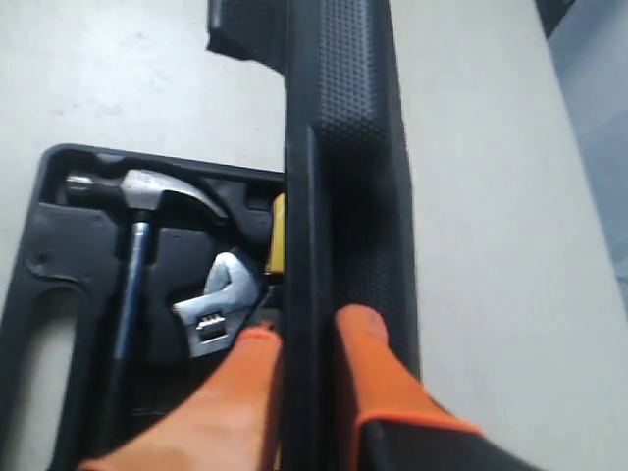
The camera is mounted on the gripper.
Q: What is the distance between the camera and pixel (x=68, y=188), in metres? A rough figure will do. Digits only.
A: 0.29
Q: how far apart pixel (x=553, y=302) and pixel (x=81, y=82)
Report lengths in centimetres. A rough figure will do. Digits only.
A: 41
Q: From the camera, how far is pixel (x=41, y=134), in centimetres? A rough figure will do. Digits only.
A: 32
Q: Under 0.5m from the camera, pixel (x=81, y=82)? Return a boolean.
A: true
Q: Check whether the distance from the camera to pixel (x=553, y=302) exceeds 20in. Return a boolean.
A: false
